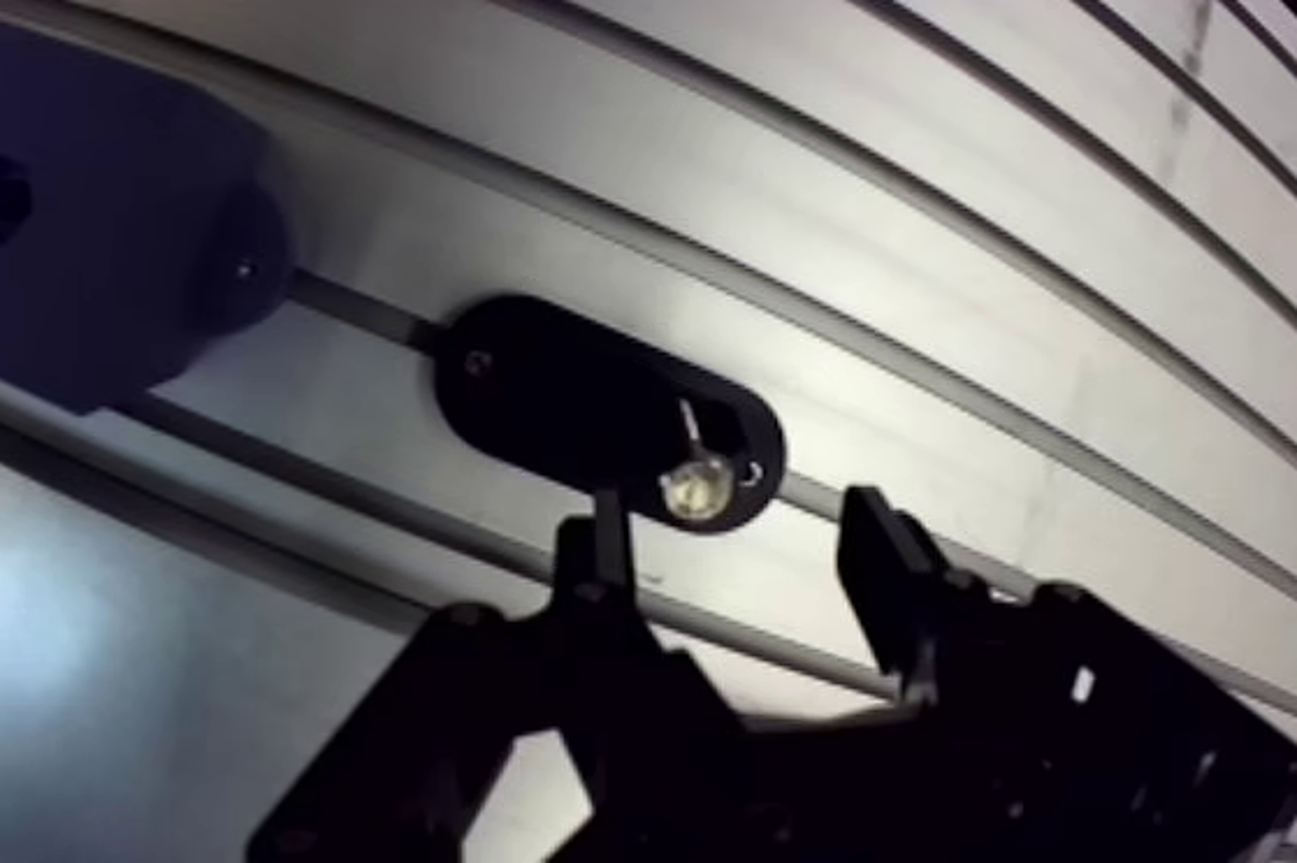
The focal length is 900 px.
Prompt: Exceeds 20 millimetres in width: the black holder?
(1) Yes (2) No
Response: 1

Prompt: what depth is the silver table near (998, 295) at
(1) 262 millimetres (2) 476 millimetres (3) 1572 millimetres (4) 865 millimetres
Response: 1

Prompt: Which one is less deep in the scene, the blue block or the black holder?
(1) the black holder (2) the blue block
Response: 2

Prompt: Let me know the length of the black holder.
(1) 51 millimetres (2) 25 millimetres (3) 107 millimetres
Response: 3

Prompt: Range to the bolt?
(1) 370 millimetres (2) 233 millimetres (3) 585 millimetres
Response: 2

